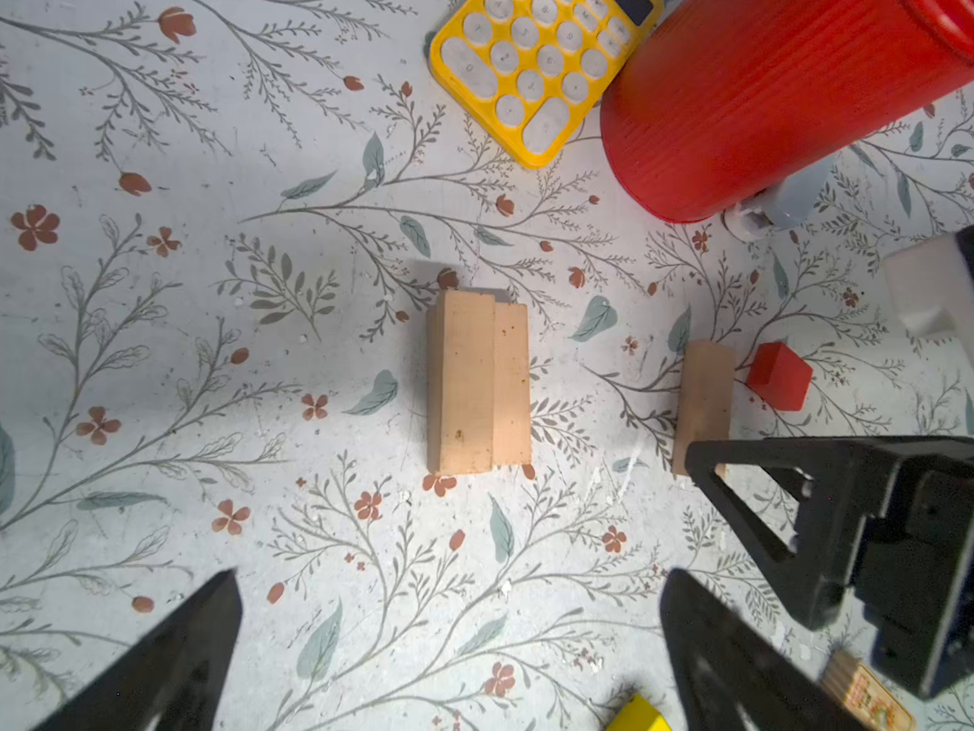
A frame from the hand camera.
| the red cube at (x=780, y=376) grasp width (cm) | 3.6 |
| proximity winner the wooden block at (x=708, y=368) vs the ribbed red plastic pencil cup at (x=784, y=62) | ribbed red plastic pencil cup |
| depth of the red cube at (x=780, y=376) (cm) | 26.4 |
